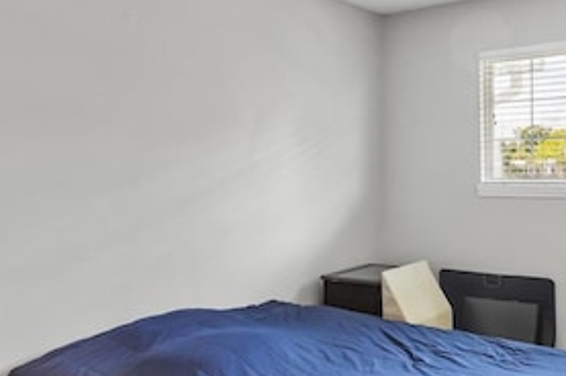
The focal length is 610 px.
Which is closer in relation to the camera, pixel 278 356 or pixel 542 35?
pixel 278 356

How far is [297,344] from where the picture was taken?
2.62m

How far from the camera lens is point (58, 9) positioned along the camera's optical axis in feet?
9.00

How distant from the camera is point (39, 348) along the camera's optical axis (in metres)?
2.71

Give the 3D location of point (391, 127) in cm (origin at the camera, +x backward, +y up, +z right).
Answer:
(-440, 44, 80)

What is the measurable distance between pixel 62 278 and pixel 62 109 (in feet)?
2.33

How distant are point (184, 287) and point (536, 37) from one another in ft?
8.28

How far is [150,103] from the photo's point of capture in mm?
3055

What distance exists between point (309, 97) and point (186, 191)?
109 cm

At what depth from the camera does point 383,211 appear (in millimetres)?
4461

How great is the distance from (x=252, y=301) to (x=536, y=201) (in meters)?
1.82

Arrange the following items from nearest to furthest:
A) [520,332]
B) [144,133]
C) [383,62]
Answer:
1. [144,133]
2. [520,332]
3. [383,62]

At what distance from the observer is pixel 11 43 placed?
8.60 feet

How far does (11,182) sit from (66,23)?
706 mm

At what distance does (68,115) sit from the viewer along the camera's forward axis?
9.15 feet

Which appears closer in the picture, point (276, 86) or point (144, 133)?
point (144, 133)

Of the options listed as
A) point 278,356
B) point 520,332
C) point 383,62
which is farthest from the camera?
point 383,62

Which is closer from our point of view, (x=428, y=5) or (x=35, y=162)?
(x=35, y=162)

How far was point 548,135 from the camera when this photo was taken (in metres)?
3.65

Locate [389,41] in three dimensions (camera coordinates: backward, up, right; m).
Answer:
(-4.40, 1.07, 0.79)

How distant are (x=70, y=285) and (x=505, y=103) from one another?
274 cm

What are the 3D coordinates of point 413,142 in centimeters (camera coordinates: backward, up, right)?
(-426, 33, 94)

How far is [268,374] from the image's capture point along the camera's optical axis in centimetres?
232
